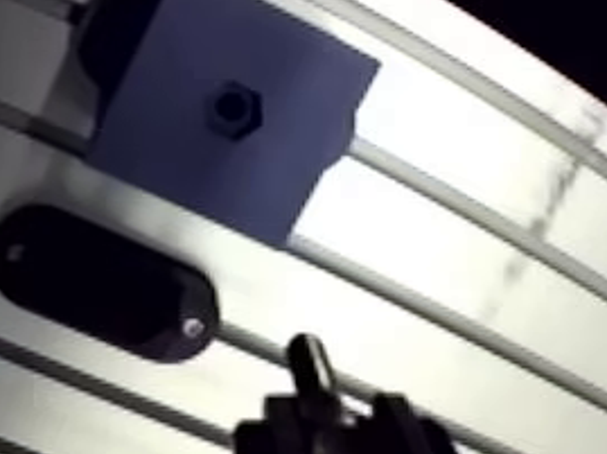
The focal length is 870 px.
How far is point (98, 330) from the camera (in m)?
0.370
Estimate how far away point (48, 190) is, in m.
0.358
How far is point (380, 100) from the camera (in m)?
0.343
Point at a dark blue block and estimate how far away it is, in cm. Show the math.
Position in the image: (233, 86)
Edges: (164, 195), (258, 0)
Apparent span = sqrt((258 - 164)^2 + (195 - 0)^2) = 216 px
Real span: about 7.2 cm
Distance = focal length * real span / apparent span = 870 * 7.2 / 216 = 29.0 cm
